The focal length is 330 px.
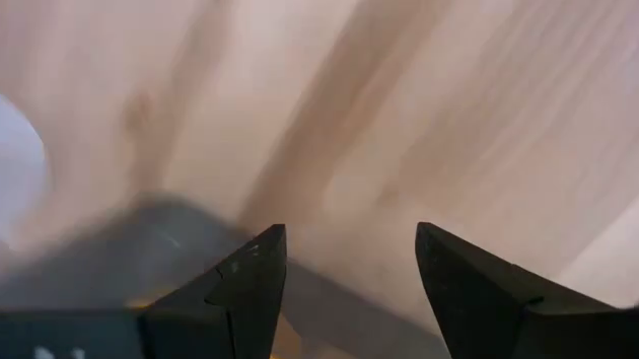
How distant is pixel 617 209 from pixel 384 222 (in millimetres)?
114

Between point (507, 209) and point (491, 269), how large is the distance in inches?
4.07

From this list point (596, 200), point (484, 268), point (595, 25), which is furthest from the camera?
point (596, 200)

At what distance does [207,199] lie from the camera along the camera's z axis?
15.4 centimetres

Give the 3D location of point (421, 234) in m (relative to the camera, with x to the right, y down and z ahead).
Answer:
(0.031, 0.017, 0.098)

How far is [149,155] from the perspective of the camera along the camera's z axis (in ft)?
0.480

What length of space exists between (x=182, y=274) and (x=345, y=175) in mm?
99

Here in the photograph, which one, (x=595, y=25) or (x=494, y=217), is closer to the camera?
(x=595, y=25)

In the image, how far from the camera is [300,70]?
0.441ft

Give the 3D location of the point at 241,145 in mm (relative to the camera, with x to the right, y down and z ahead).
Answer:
(-34, -15, 145)

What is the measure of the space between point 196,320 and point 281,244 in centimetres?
4.7

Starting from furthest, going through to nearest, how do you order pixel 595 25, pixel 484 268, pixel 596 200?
1. pixel 596 200
2. pixel 595 25
3. pixel 484 268

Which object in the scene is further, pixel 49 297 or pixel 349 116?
pixel 49 297

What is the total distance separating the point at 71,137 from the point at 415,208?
0.158m

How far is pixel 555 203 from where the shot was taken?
0.157 metres

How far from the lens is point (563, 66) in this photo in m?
0.135

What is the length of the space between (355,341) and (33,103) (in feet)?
0.638

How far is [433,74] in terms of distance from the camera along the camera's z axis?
0.444ft

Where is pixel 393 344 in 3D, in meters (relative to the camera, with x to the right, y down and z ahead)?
(0.042, 0.095, 0.188)

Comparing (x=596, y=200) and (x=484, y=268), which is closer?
(x=484, y=268)

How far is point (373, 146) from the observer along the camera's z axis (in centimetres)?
14.6

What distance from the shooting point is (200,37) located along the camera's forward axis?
12.9 cm

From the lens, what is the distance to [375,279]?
171mm
